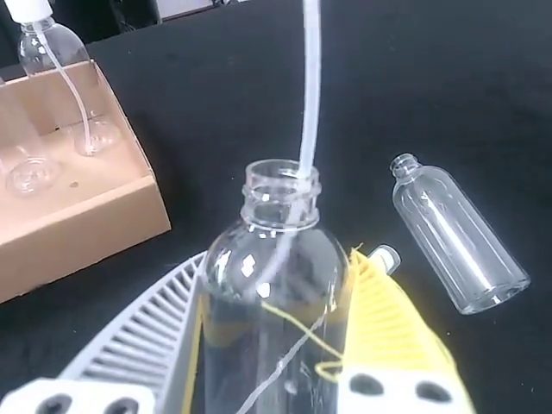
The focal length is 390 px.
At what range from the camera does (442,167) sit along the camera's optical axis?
13.12 inches

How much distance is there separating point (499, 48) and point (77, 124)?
1.483 feet

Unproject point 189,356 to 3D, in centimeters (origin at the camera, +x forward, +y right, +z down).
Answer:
(9.5, -1.8, 3.7)

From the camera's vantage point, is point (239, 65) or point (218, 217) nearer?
point (218, 217)

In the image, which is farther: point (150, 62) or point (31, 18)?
point (150, 62)

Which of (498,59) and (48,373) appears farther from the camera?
(498,59)

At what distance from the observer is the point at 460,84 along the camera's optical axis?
0.405 meters

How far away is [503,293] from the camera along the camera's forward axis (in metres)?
0.225

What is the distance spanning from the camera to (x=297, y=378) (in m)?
0.105

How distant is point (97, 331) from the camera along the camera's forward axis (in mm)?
247

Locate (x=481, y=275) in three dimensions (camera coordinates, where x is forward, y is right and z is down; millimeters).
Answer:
(225, 123, 42)

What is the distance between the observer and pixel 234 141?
0.362 meters

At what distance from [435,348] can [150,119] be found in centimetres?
35.4

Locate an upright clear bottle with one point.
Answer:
(274, 285)

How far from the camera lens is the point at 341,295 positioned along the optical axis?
0.108 meters

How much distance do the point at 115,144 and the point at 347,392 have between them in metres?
0.329

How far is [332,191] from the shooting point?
1.047ft

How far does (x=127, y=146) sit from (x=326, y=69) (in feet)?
0.746
